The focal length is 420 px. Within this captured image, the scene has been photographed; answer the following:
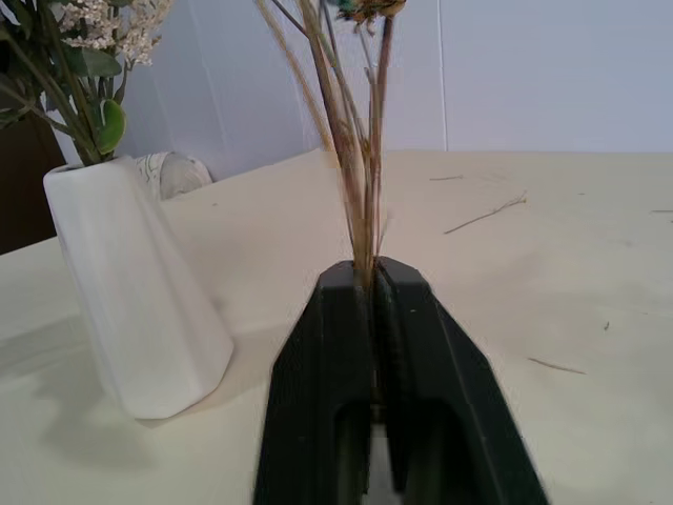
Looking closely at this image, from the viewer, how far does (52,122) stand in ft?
0.58

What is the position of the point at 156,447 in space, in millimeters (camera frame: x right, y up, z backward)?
(-93, -105, -220)

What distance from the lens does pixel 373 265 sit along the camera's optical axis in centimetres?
8.9

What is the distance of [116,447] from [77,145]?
0.16 metres

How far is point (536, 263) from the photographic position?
334 millimetres

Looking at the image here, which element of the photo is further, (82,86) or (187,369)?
(187,369)

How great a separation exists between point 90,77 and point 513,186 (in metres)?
0.47

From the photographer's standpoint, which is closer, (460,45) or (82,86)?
(82,86)

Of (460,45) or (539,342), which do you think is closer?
(539,342)

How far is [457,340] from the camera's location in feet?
0.22

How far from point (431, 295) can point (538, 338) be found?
0.694ft

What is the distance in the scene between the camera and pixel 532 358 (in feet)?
0.78

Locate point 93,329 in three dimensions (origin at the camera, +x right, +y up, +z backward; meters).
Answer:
(-0.122, -0.041, -0.213)

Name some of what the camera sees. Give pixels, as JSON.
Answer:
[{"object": "stems", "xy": [358, 157]}]

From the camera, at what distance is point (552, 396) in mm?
208

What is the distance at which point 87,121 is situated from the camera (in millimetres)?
189

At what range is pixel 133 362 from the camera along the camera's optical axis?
0.712 feet

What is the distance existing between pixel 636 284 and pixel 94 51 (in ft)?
1.15
